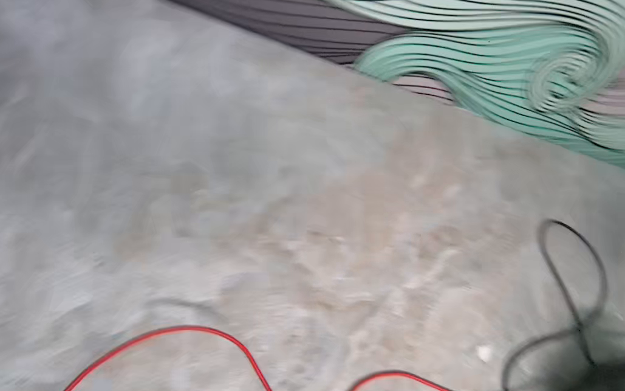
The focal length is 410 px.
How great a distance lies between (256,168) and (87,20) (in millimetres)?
191

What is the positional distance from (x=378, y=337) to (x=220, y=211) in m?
0.180

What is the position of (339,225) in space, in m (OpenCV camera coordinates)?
(0.029, 0.031, 0.412)

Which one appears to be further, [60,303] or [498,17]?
[498,17]

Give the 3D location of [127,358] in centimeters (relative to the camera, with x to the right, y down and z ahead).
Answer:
(-13.1, 11.2, 30.7)

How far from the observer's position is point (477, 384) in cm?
37.4

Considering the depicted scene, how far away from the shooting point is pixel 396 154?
48.2 cm

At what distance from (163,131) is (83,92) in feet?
0.215

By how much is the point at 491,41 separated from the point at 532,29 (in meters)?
0.049

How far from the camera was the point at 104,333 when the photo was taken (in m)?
0.311

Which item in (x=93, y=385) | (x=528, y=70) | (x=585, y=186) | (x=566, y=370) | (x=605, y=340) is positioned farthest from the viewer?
(x=585, y=186)

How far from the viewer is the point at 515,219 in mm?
498

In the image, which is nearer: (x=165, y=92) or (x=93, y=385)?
(x=93, y=385)

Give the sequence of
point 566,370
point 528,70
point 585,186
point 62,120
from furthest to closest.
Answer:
1. point 585,186
2. point 528,70
3. point 566,370
4. point 62,120

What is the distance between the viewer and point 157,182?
37.8 cm

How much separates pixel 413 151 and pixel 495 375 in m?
0.256

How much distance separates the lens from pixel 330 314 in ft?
1.201

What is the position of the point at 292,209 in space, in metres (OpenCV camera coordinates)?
(-0.016, 0.015, 0.405)

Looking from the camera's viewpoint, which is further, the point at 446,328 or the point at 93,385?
the point at 446,328

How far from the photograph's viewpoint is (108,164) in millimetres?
374

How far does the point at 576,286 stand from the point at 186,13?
0.546 meters

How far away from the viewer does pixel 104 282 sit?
32.8cm

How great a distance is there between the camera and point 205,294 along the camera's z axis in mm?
344
